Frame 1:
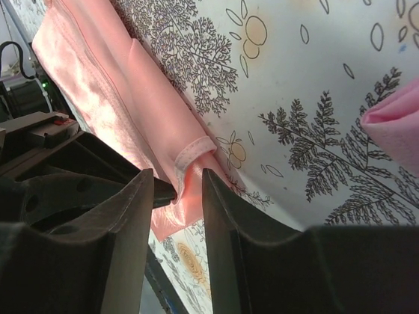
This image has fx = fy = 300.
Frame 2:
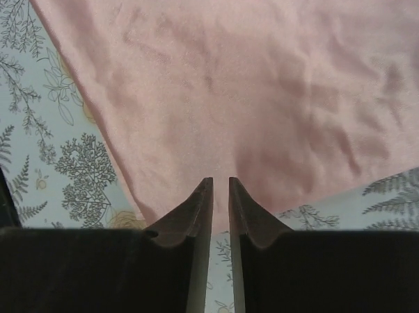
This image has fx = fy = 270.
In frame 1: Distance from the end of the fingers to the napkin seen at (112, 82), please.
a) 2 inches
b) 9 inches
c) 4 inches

c

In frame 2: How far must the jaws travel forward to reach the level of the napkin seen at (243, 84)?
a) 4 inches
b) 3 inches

b

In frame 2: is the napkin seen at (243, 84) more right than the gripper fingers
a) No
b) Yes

b

